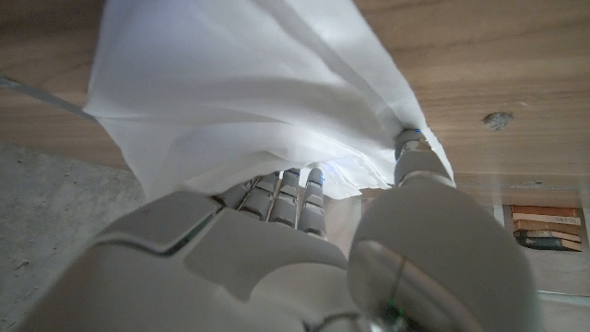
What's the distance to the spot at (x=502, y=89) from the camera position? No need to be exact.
Approx. 0.09 metres.

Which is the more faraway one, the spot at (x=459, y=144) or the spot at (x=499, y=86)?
The spot at (x=459, y=144).

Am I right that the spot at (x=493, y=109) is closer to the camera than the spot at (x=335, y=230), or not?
Yep.

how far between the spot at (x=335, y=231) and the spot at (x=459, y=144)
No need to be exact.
Approx. 0.47 metres.

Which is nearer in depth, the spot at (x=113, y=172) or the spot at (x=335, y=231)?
The spot at (x=113, y=172).

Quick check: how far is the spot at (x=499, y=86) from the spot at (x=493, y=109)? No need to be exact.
Approx. 0.02 metres.

